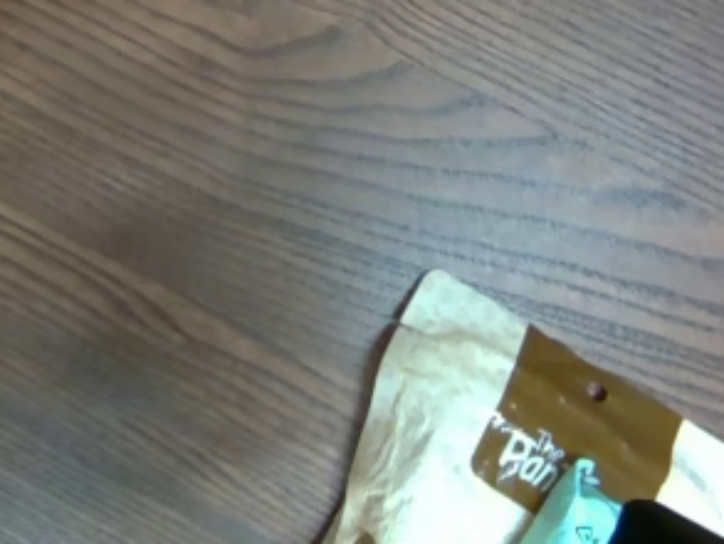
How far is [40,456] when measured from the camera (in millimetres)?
311

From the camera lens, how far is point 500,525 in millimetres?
296

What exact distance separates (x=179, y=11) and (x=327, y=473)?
7.61 inches

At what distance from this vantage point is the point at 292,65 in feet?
1.038

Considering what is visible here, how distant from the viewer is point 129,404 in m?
0.314

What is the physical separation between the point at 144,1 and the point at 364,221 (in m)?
0.124

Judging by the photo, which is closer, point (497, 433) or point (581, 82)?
point (497, 433)

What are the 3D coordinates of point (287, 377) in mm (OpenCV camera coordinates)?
(-30, 42, 321)

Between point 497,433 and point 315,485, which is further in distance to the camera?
point 315,485

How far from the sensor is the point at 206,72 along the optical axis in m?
0.312

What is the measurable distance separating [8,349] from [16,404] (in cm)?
2.3

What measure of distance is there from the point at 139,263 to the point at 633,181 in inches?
7.67

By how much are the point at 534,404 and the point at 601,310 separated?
50 millimetres

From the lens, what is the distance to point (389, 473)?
297 mm

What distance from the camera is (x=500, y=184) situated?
1.074 ft

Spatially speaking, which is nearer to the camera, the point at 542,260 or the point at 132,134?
the point at 132,134

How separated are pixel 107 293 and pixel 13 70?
0.098 m

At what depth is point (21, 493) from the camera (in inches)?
12.25

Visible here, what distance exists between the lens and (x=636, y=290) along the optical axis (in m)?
0.335

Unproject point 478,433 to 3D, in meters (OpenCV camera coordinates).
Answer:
(0.040, 0.058, 0.301)

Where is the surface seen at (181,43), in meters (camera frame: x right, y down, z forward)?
(-0.072, -0.091, 0.311)
